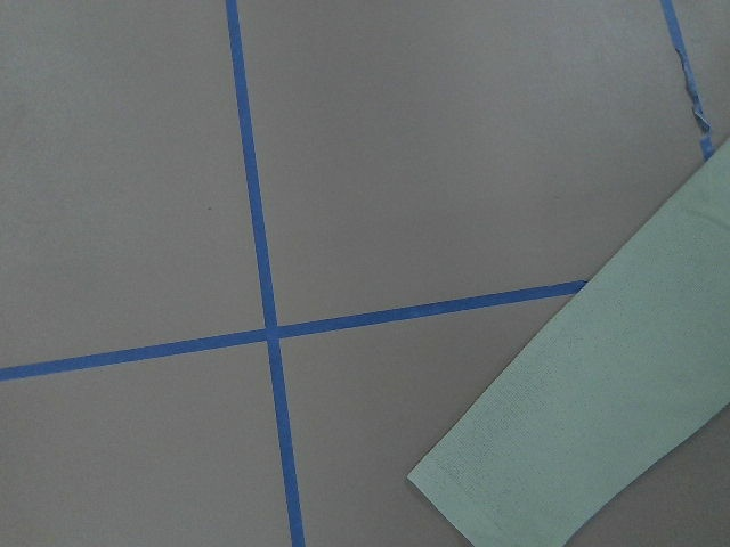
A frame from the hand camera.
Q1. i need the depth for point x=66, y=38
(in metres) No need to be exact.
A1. 0.47 metres.

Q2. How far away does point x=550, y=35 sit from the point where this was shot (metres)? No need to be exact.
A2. 0.48 metres.

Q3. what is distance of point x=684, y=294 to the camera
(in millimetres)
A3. 447 millimetres.

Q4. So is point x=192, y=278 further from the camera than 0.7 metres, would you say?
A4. No.

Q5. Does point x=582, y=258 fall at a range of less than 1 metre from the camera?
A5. Yes.

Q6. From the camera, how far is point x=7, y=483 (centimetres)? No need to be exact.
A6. 41 centimetres.

